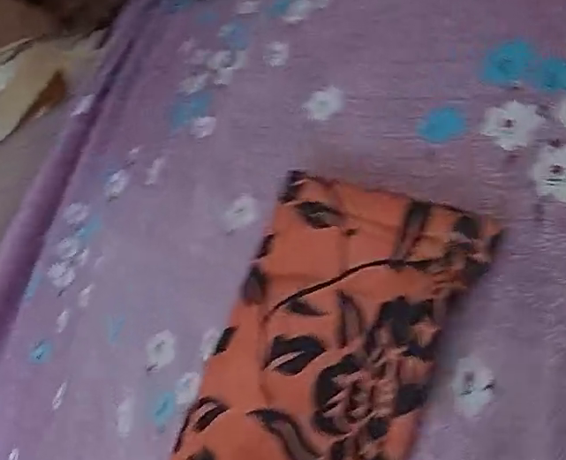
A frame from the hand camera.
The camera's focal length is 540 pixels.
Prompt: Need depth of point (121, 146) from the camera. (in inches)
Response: That's 18.8 inches.

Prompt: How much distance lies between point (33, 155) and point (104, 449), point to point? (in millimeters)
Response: Around 308 millimeters.

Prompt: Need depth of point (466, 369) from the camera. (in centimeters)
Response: 16.2 centimeters from the camera.

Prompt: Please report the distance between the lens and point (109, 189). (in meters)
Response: Roughly 0.465 meters.

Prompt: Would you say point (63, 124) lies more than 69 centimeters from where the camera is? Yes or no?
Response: No.

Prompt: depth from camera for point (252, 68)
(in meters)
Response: 0.348 meters from the camera.

